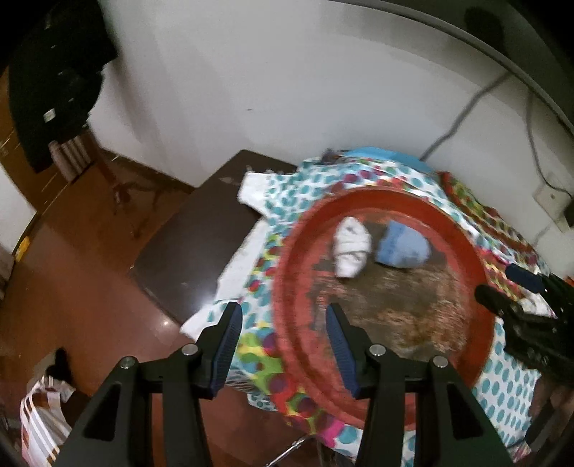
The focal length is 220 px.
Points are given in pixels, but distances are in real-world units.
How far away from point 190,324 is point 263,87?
557 millimetres

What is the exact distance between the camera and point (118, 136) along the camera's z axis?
109.6cm

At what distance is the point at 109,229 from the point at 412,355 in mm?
1530

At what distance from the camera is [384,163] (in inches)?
13.97

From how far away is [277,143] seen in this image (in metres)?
0.571

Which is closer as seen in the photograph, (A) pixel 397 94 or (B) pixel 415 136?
(A) pixel 397 94

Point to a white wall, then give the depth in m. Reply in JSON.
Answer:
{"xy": [287, 79], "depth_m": 0.392}

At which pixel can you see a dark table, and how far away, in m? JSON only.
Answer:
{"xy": [201, 237], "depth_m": 0.476}

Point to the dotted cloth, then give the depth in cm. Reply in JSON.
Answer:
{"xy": [287, 187], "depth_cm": 51.7}

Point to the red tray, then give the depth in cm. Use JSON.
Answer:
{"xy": [287, 266], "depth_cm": 24.8}

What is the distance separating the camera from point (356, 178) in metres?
0.341

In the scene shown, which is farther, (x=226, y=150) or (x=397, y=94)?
(x=226, y=150)

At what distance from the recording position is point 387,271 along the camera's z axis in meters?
0.273

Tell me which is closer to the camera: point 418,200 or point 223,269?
point 418,200

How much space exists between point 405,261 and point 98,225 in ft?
5.323

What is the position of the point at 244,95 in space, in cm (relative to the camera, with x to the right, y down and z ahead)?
(-10.2, -40.6, 47.9)

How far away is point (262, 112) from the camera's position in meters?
0.504

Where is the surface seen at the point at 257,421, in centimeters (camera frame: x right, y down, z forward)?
(-9.6, 65.2, 63.3)

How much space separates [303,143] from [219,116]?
29.7cm

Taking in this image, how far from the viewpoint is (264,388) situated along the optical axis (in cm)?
20.7

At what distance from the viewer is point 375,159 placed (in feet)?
1.194
